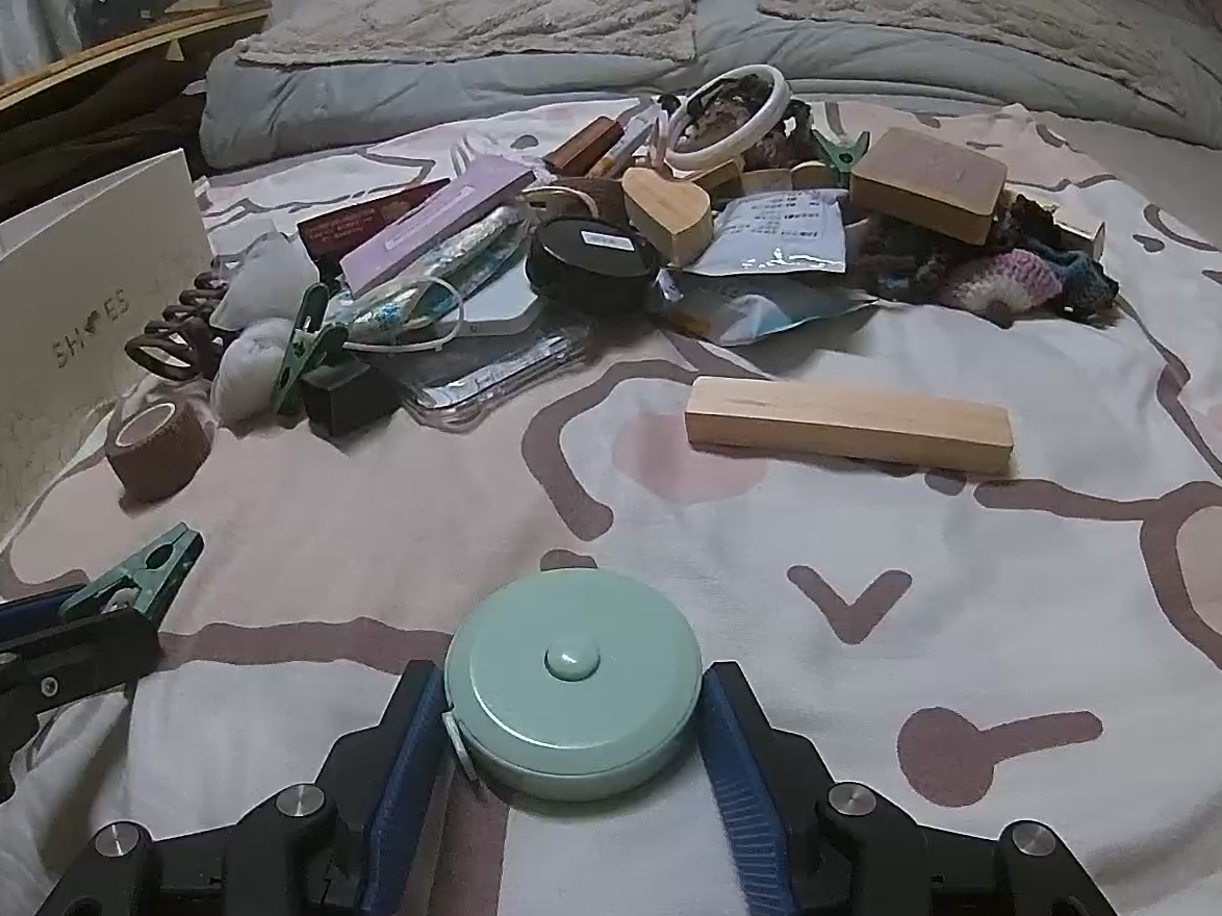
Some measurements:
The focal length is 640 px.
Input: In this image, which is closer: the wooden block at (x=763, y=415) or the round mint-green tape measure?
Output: round mint-green tape measure
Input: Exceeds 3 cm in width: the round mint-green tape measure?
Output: Yes.
